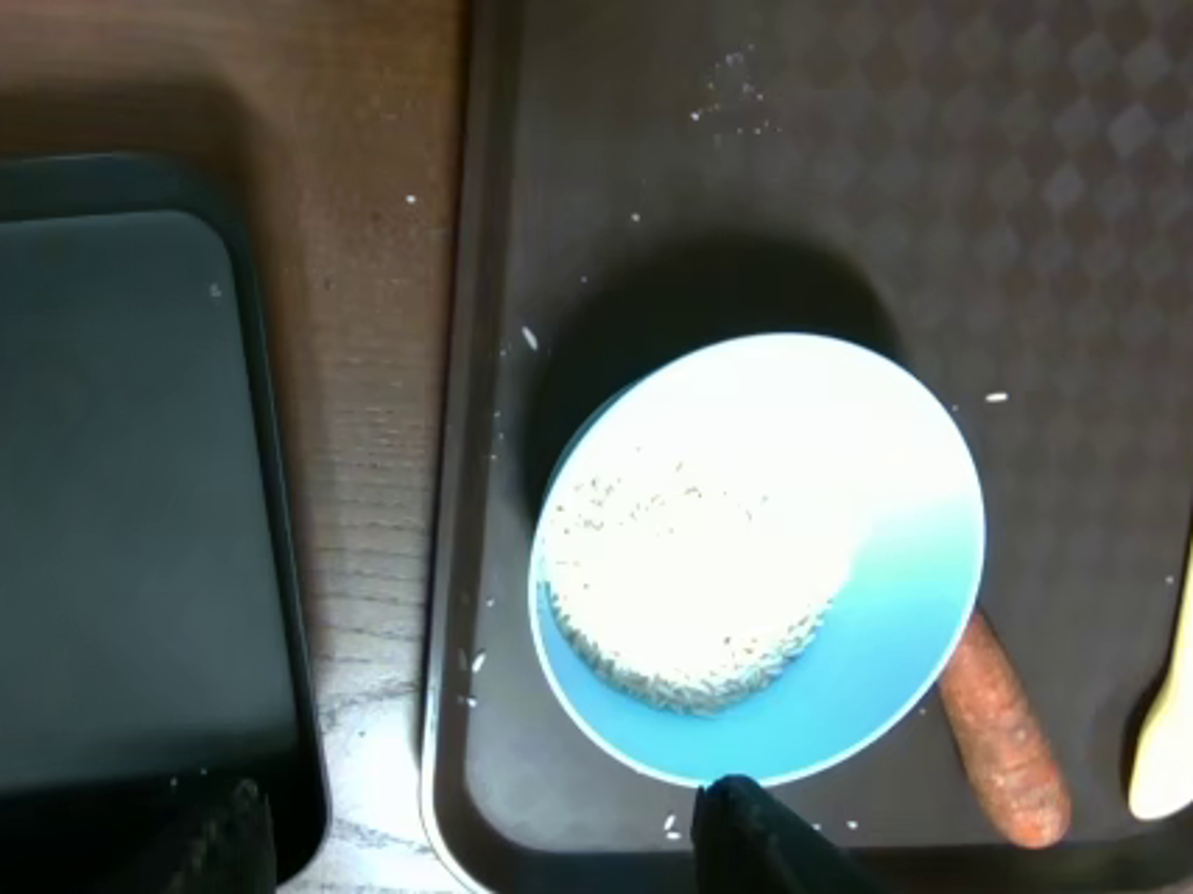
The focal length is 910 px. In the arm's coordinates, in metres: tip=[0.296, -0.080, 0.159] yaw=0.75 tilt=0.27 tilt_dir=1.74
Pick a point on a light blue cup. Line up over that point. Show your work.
Light blue cup: pixel (769, 386)
Spot straight below the gripper: (382, 488)
Offset right in the image ≈ 0.101 m
Offset up in the image ≈ 0.031 m
Image right, in the arm's axes = (cos(yaw), sin(yaw)) = (cos(0.75), sin(0.75)) = (0.732, 0.682)
Image up, in the arm's axes = (-sin(yaw), cos(yaw)) = (-0.682, 0.732)
Move = offset right × image right + offset up × image up = 0.101 × (0.732, 0.682) + 0.031 × (-0.682, 0.732) = (0.053, 0.092) m
Goal = tip + move = (0.296, -0.080) + (0.053, 0.092) = (0.349, 0.012) m
Length of the move = √(0.053² + 0.092²) = 0.106 m
Lined up to begin with (within 0.02 m)? 0.106 ≥ 0.02, so no
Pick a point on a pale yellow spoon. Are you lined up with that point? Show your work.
Pale yellow spoon: pixel (1180, 752)
Spot straight below the gripper: (382, 488)
Offset right in the image ≈ 0.270 m
Offset up in the image ≈ -0.096 m
Image right, in the arm's axes = (cos(yaw), sin(yaw)) = (cos(0.75), sin(0.75)) = (0.732, 0.682)
Image up, in the arm's axes = (-sin(yaw), cos(yaw)) = (-0.682, 0.732)
Move = offset right × image right + offset up × image up = 0.270 × (0.732, 0.682) + (-0.096) × (-0.682, 0.732) = (0.263, 0.114) m
Goal = tip + move = (0.296, -0.080) + (0.263, 0.114) = (0.559, 0.034) m
Length of the move = √(0.263² + 0.114²) = 0.287 m
Lined up (within 0.02 m)? 0.287 ≥ 0.02, so no
